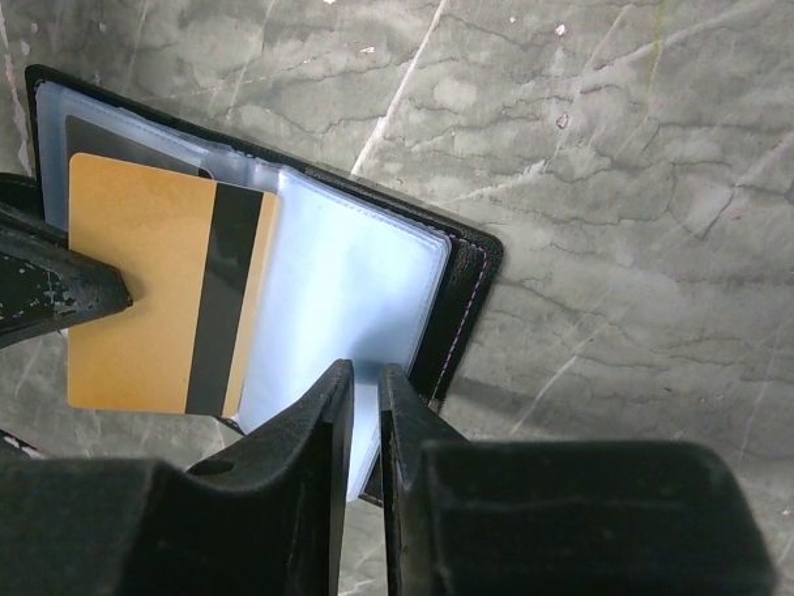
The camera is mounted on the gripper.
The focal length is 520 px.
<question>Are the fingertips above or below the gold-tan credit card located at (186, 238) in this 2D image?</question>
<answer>below</answer>
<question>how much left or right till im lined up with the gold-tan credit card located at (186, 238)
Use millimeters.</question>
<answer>54 to the left</answer>
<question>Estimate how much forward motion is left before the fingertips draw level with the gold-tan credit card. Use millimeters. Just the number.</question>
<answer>27</answer>
